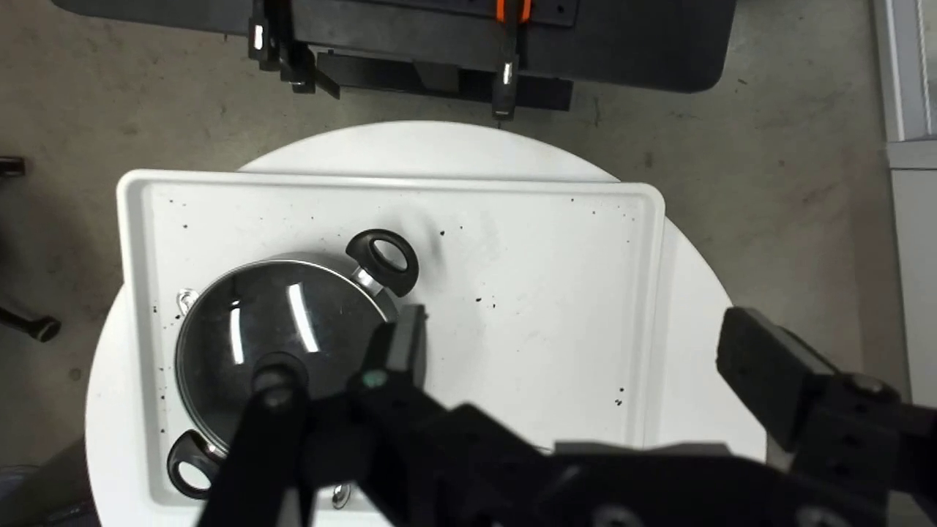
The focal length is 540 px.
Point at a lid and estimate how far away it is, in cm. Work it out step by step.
Position in the image: (284, 312)
Endpoints: (178, 386), (365, 292)
Size in pixels = sqrt((365 - 178)**2 + (386 - 292)**2) = 209 px
Physical size ~ 21.9 cm
Distance from the camera = focal length * physical size / size in pixels = 540 * 21.9 / 209 = 56.6 cm
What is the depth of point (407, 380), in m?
0.117
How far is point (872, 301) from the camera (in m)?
1.456
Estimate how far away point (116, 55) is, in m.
1.356
